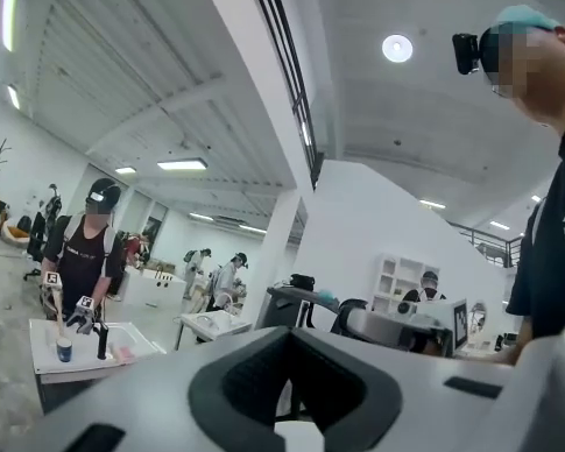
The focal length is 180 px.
- please estimate depth for the spot at x=230, y=94
Report lengths in centimetres.
- Around 124 cm
- From where this photo was taken, how far away is the spot at x=213, y=210, in centimetres?
- Around 506 cm
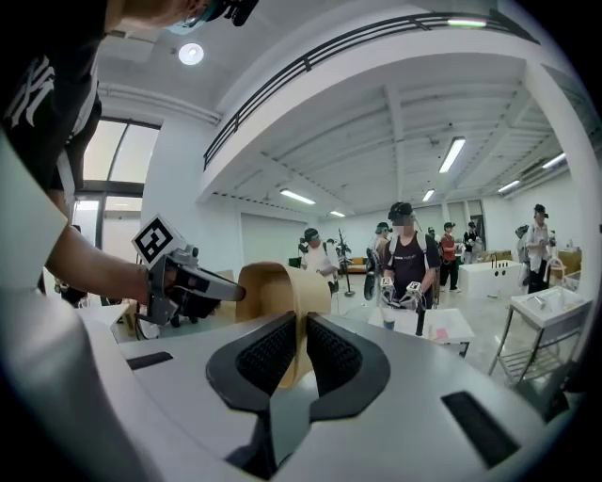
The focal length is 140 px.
- please estimate depth for the spot at x=321, y=145
Report lengths in centimetres.
- Around 189 cm
- From where this photo was taken, how far away is the spot at x=209, y=266, in centimetres?
- Around 295 cm
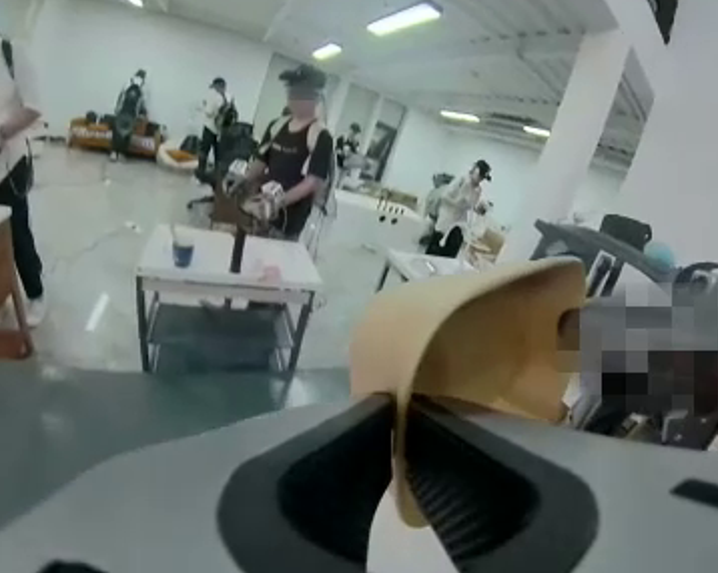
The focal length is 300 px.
- please estimate depth for the spot at x=285, y=361
Report lengths in centimetres.
- Around 163 cm
- From where this photo was taken, how far away is the spot at x=313, y=129, in centimetres?
- Around 146 cm
